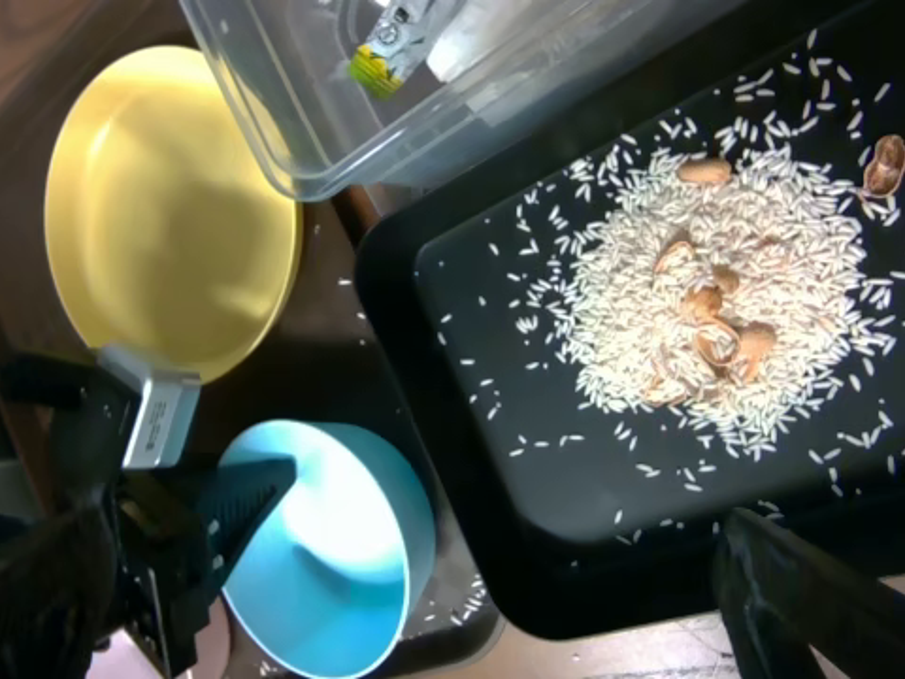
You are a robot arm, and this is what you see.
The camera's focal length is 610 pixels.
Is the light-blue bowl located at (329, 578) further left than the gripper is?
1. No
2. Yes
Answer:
2. Yes
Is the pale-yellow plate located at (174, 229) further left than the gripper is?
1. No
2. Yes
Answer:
2. Yes
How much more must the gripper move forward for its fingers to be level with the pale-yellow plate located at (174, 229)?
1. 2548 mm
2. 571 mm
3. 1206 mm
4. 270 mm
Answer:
4. 270 mm
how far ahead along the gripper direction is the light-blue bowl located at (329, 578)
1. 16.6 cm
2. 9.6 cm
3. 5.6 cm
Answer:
1. 16.6 cm
